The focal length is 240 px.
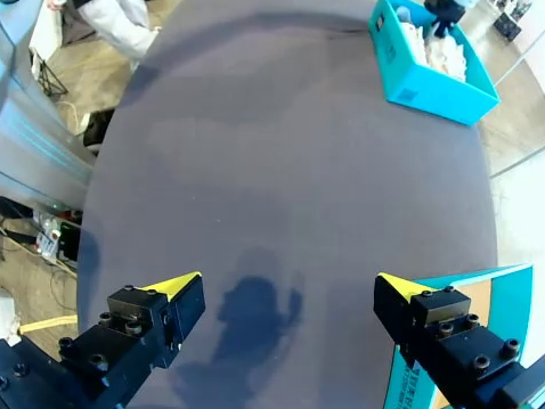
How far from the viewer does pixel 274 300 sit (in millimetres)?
379

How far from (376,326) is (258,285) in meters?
0.231

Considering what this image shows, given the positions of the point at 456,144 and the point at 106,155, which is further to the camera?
the point at 456,144

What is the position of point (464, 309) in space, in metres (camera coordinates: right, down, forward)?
(0.071, 0.041, 0.062)

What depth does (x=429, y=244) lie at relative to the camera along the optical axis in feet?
1.346

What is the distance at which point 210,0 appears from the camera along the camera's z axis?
1.871 feet

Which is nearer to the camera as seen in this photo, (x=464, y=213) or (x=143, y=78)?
(x=464, y=213)

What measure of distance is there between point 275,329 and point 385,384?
0.866ft

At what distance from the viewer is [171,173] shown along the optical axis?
0.423m

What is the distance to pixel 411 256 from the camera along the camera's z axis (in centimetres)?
40.4

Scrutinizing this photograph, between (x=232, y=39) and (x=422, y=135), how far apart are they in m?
0.541

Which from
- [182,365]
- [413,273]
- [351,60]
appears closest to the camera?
[182,365]

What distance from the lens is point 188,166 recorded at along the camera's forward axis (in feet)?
1.402

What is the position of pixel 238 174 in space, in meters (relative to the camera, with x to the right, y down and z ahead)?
(-0.061, -0.053, 0.428)

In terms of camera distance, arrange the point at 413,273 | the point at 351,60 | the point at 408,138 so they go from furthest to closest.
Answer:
the point at 351,60, the point at 408,138, the point at 413,273

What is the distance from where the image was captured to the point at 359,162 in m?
0.445

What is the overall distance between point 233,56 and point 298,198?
385mm

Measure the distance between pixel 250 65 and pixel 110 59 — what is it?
186.0cm

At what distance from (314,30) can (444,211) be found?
23.10 inches

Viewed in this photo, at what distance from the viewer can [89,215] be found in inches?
15.46

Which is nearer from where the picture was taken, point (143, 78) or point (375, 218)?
point (375, 218)

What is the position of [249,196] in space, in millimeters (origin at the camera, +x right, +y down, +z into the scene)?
(-41, -14, 419)

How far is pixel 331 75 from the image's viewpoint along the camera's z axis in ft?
1.627
